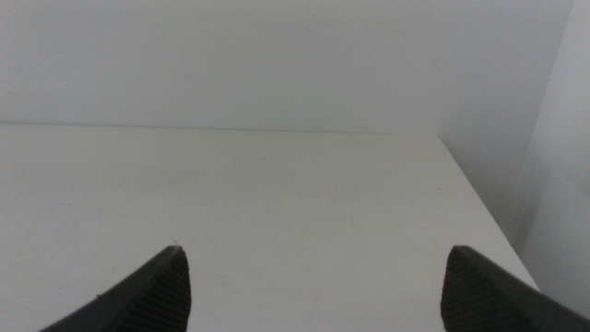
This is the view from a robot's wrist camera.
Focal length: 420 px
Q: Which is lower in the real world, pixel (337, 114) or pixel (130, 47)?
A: pixel (337, 114)
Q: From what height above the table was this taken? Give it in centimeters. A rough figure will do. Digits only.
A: 25
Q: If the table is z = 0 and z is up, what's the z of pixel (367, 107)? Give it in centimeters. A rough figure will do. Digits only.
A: 5
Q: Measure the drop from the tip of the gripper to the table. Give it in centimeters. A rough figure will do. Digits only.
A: 17
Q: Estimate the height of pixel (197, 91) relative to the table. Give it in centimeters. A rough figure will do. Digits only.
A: 6
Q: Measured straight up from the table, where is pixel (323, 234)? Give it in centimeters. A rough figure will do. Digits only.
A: 0
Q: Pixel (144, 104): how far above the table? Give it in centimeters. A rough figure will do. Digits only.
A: 4
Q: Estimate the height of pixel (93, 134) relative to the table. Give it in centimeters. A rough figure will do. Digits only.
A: 0
